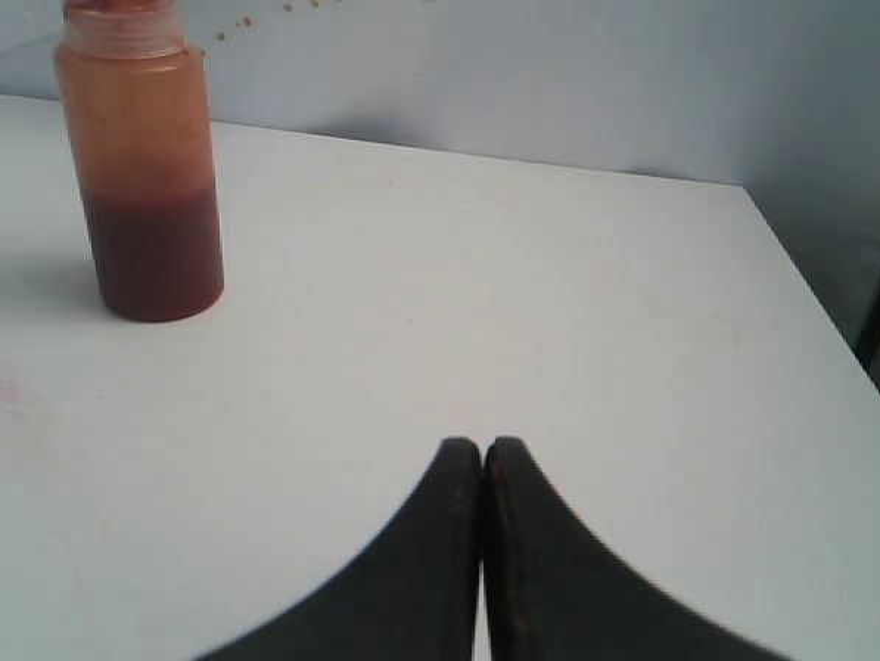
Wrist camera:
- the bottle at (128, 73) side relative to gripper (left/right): left
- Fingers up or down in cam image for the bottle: up
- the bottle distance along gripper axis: 10.9 inches
